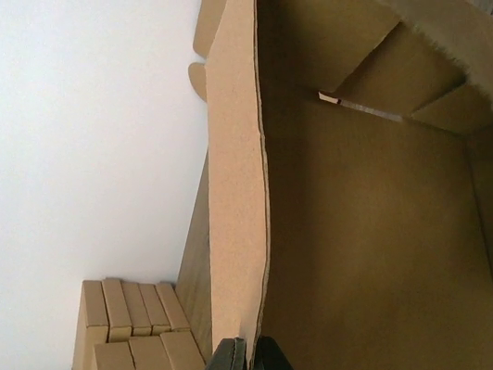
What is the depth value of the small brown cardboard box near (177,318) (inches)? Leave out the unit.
25.0
